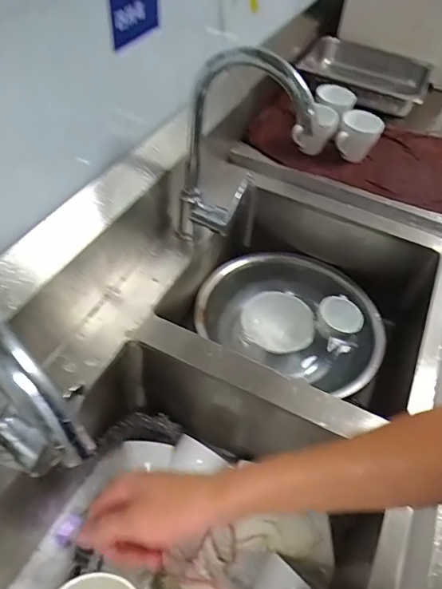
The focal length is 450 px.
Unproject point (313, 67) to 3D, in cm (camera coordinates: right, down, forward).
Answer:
(25.6, -63.0, 125.1)

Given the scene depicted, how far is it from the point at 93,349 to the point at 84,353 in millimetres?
13

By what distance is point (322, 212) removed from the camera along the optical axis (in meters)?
0.883

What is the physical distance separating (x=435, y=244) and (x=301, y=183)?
0.274 meters

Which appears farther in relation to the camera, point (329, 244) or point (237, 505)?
point (329, 244)

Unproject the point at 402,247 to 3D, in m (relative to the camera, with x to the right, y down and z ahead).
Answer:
(0.343, -0.088, 0.851)

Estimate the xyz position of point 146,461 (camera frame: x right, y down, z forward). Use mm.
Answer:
(-122, 274, 738)

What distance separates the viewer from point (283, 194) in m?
0.888

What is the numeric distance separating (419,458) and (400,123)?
0.898 metres

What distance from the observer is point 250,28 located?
84.6 centimetres

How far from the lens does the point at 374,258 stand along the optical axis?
89.7 centimetres

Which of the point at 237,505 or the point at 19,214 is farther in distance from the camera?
the point at 19,214

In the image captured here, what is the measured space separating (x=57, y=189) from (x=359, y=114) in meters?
0.649

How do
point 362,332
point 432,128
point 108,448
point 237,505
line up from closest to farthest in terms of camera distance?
point 237,505 → point 108,448 → point 362,332 → point 432,128

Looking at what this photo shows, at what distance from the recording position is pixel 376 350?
2.756 feet

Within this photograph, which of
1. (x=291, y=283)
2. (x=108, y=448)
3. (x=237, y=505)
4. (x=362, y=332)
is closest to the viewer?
(x=237, y=505)

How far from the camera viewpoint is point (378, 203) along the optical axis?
0.869 meters

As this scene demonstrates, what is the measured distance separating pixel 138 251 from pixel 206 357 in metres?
0.225

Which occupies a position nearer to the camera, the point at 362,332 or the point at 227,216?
the point at 227,216

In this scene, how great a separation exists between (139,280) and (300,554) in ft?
1.580

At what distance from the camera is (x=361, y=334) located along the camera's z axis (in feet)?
2.785

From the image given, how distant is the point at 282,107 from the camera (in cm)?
84.9

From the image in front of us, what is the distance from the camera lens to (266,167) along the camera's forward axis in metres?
0.897
